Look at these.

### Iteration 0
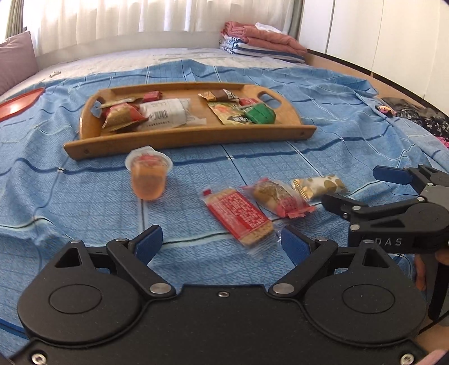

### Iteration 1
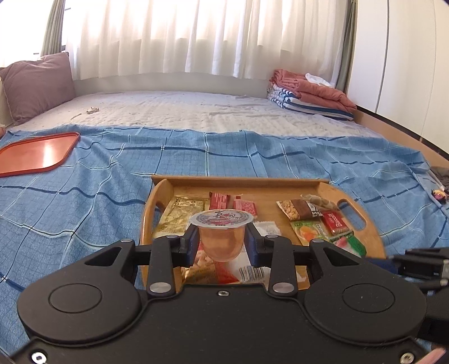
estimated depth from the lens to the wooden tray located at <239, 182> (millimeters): 392
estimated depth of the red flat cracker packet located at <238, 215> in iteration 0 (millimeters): 174
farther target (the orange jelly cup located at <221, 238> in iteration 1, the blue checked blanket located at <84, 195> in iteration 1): blue checked blanket
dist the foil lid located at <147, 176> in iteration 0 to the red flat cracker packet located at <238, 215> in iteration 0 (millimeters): 89
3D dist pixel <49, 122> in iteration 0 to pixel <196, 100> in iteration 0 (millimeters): 301
